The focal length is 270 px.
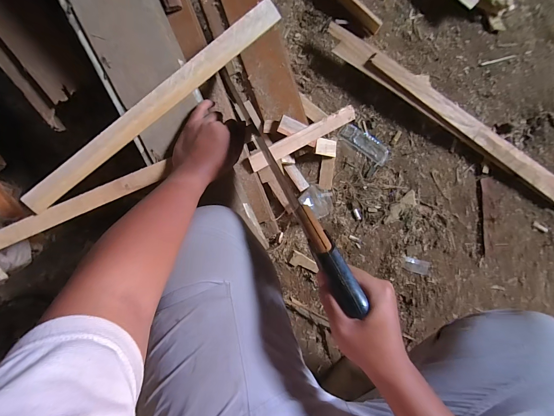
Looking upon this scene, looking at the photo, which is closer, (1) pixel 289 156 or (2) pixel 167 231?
(2) pixel 167 231

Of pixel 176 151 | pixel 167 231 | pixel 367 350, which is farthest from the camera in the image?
pixel 176 151

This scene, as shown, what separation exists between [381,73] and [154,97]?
1.569ft

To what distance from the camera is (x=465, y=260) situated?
66.9 cm

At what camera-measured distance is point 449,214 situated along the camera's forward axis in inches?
26.04

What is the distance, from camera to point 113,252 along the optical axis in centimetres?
27.7

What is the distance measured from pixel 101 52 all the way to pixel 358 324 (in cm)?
52.9

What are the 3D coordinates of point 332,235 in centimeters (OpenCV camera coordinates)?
(13.8, 6.7, 67.1)

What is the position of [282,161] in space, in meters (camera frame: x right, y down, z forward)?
(0.012, -0.108, 0.636)

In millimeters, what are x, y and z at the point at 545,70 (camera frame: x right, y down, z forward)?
(607, -312, 616)

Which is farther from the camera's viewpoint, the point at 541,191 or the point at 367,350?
the point at 541,191

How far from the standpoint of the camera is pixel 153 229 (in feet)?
1.032

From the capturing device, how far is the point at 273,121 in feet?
1.910

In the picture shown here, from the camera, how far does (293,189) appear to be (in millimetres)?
668

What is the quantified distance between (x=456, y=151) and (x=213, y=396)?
693 millimetres

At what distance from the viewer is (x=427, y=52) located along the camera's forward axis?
0.637 metres

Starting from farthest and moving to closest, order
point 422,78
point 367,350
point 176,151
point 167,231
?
point 422,78
point 176,151
point 167,231
point 367,350

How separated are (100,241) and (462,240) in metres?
0.748

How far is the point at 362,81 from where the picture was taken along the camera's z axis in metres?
0.650

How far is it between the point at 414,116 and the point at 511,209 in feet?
1.067

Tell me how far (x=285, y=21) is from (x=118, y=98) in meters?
0.432

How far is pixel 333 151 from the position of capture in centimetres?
64.9
